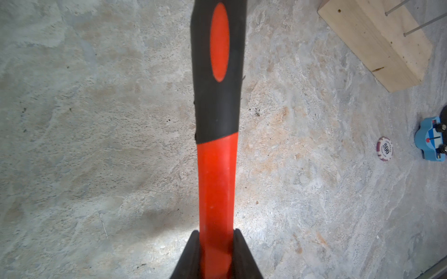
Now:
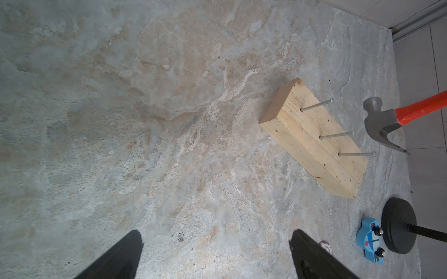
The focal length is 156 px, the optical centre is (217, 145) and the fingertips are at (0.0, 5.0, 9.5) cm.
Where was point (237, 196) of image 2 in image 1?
[302, 81]
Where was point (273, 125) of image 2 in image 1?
[336, 3]
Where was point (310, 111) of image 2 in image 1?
out of view
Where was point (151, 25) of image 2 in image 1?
out of view
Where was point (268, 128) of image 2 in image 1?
[328, 12]
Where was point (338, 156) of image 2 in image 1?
[404, 36]
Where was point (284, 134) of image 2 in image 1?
[349, 10]
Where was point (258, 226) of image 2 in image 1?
[323, 113]
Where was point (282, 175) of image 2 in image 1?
[342, 66]
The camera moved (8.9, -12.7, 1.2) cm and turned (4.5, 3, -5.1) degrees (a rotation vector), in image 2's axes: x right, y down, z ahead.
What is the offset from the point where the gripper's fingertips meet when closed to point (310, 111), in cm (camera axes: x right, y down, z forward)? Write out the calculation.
Same point in image 1: out of view, so can't triangulate
Depth by eye ≈ 24.6 cm
Right of the camera ≈ 14.8 cm
Down from the camera ≈ -5.1 cm
Offset = (right, down, depth) - fingertips = (14.8, -5.1, 24.6) - (0.0, 5.0, 9.5) = (14.8, -10.1, 15.1) cm
Between the fingers? no
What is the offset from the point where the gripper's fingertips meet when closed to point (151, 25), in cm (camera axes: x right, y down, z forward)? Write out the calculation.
Same point in image 1: out of view, so can't triangulate
Depth by eye ≈ 19.9 cm
Right of the camera ≈ -8.4 cm
Down from the camera ≈ -14.5 cm
Offset = (right, down, depth) - fingertips = (-8.4, -14.5, 19.9) - (0.0, 5.0, 9.5) = (-8.4, -19.5, 10.4) cm
Between the fingers? no
